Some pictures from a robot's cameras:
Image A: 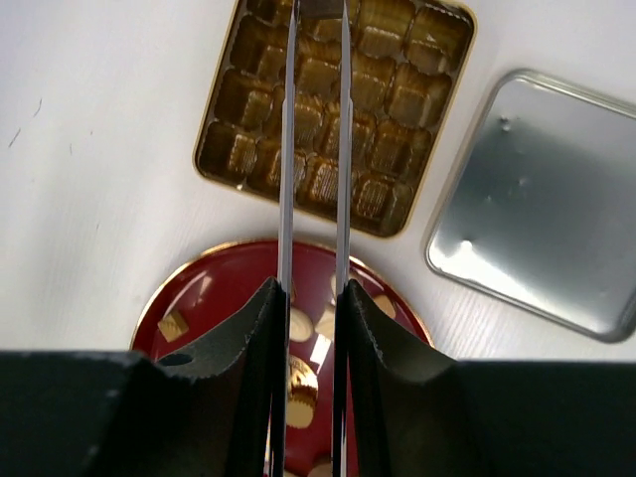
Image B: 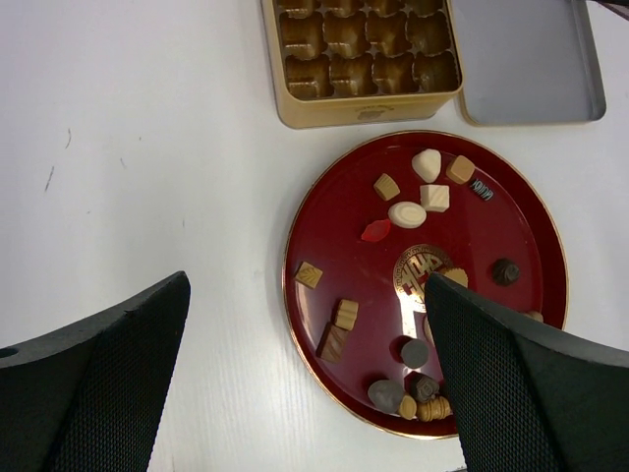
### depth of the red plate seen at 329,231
38.5 cm

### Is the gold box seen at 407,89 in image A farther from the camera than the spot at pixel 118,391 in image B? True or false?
True

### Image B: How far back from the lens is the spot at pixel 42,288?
33.7 cm

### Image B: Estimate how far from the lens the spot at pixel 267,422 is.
35.6 cm

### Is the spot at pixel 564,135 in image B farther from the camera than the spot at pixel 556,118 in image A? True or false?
True

